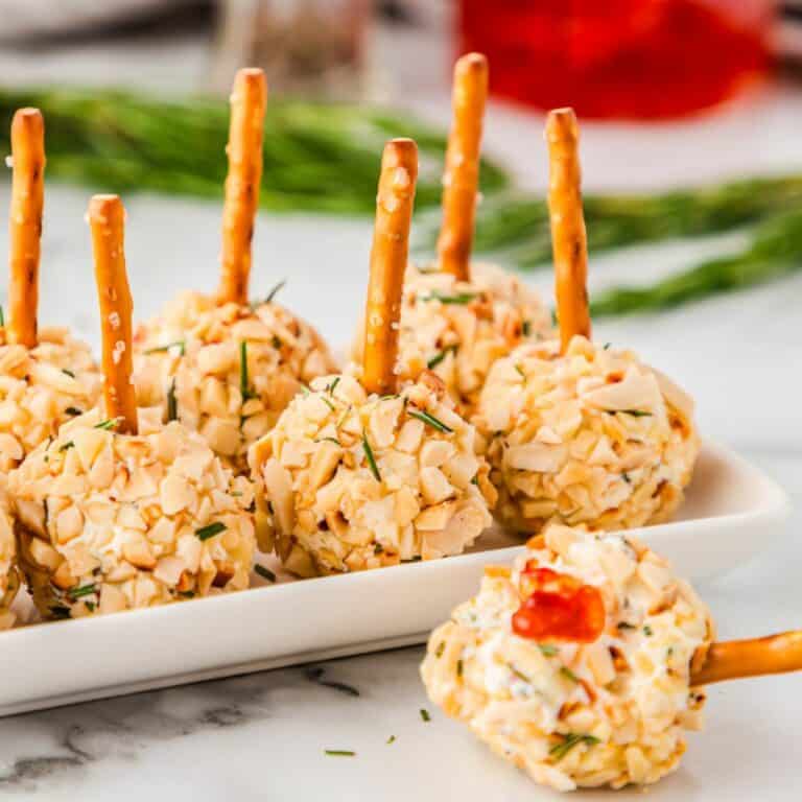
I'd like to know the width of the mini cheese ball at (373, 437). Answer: approximately 3cm
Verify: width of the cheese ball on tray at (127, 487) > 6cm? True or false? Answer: false
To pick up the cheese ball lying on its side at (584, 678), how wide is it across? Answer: approximately 4cm
